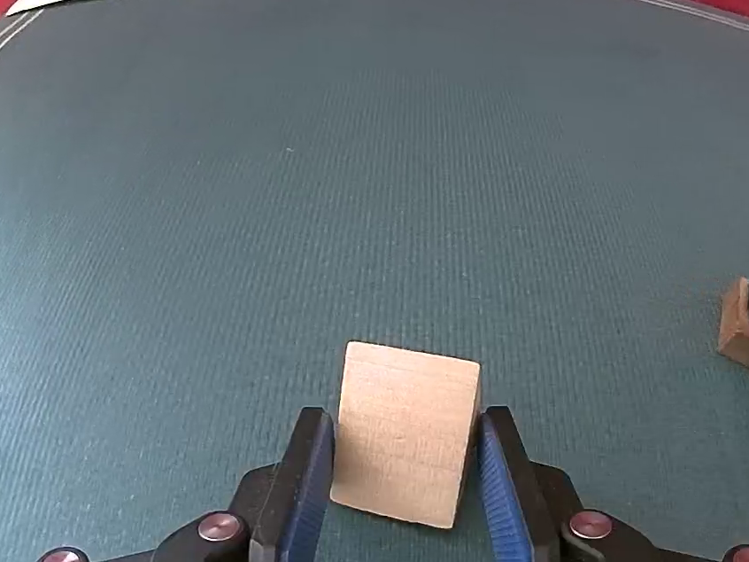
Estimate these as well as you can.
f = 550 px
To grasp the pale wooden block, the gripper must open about 3.0 cm.
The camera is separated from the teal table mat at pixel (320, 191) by 19.2 cm.
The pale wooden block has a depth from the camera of 11.3 cm.
